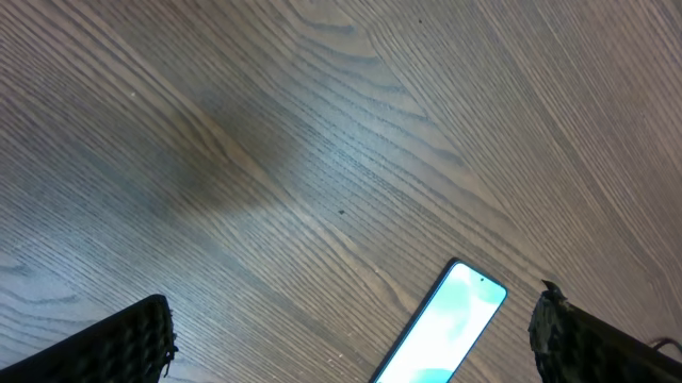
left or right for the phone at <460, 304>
right
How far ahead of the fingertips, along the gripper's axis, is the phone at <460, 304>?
~18.2 cm
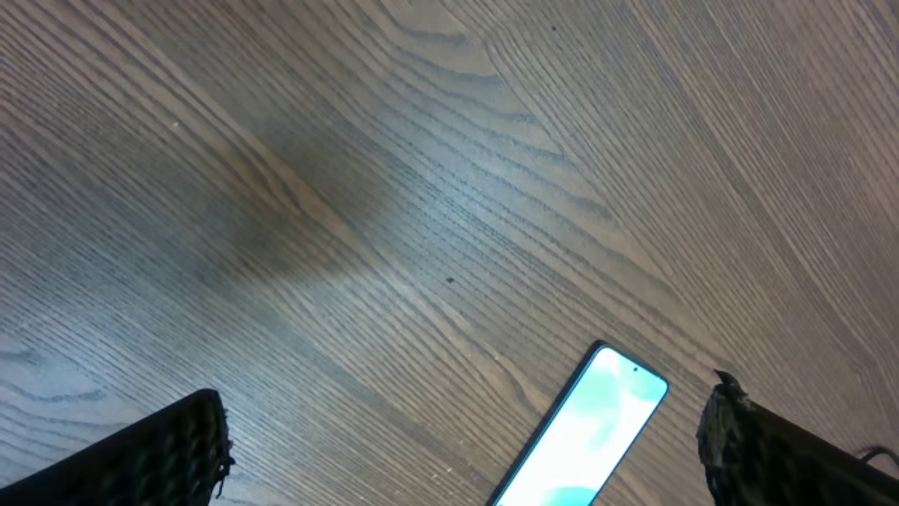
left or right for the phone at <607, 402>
right
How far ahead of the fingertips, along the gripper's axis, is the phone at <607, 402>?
~18.2 cm
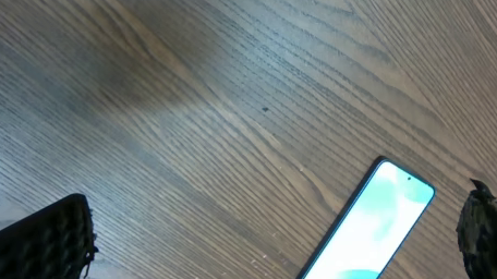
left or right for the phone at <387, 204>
right
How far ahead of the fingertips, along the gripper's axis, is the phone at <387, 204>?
~18.2 cm
